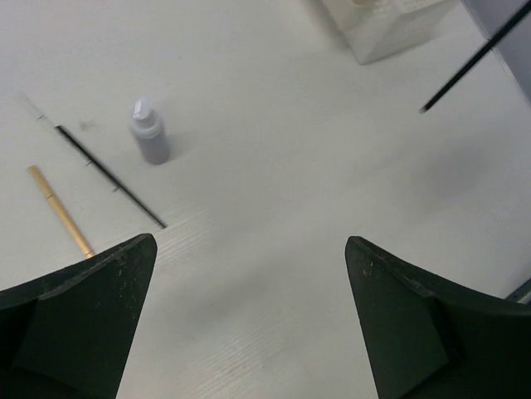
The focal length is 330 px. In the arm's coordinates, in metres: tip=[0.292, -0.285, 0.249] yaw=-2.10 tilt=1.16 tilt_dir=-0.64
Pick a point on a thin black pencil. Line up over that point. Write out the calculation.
Thin black pencil: at (61, 130)
Spot straight below the gripper: (208, 270)
Gap right in the image ≈ -0.169 m
Gap up in the image ≈ 0.147 m
Image right, in the arm's axes = (cos(yaw), sin(yaw)) = (cos(-2.10), sin(-2.10)) = (-0.505, -0.863)
Image up, in the arm's axes = (-sin(yaw), cos(yaw)) = (0.863, -0.505)
Move = gap right × image right + gap up × image up = -0.169 × (-0.505, -0.863) + 0.147 × (0.863, -0.505) = (0.212, 0.072) m
Target = tip + move = (0.292, -0.285) + (0.212, 0.072) = (0.504, -0.213) m
Length of the move = √(0.212² + 0.072²) = 0.224 m
Lined up before moving (within 0.02 m)? 0.224 ≥ 0.02, so no
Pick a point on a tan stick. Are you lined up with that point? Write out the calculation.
Tan stick: at (34, 170)
Spot straight below the gripper: (208, 270)
Gap right in the image ≈ -0.190 m
Gap up in the image ≈ 0.100 m
Image right, in the arm's axes = (cos(yaw), sin(yaw)) = (cos(-2.10), sin(-2.10)) = (-0.505, -0.863)
Image up, in the arm's axes = (-sin(yaw), cos(yaw)) = (0.863, -0.505)
Move = gap right × image right + gap up × image up = -0.190 × (-0.505, -0.863) + 0.100 × (0.863, -0.505) = (0.182, 0.113) m
Target = tip + move = (0.292, -0.285) + (0.182, 0.113) = (0.474, -0.172) m
Length of the move = √(0.182² + 0.113²) = 0.214 m
Lined up (within 0.02 m)? 0.214 ≥ 0.02, so no
